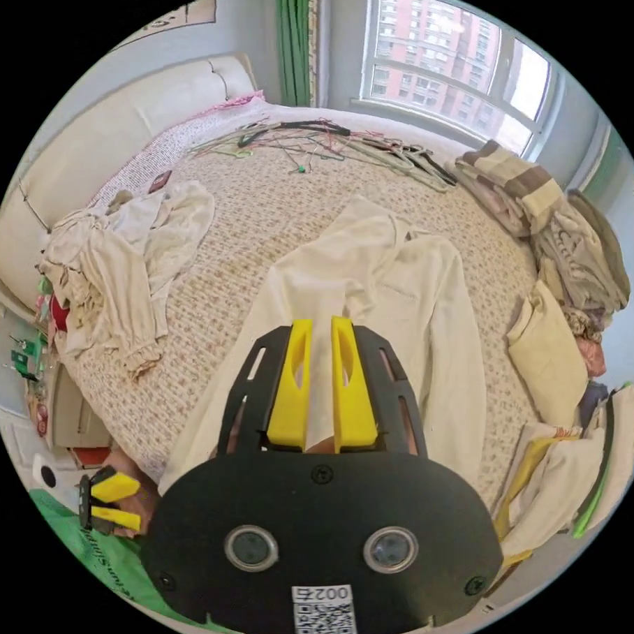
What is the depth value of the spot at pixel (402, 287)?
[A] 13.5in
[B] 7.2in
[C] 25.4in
A

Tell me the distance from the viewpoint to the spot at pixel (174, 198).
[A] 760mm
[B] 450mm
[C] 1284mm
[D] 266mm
B

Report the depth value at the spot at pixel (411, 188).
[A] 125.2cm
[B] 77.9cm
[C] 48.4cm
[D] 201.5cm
C

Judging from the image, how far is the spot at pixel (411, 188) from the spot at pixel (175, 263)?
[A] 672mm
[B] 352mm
A

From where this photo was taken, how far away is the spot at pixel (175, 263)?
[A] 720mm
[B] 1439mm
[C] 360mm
C

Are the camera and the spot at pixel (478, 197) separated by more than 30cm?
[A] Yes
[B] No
A

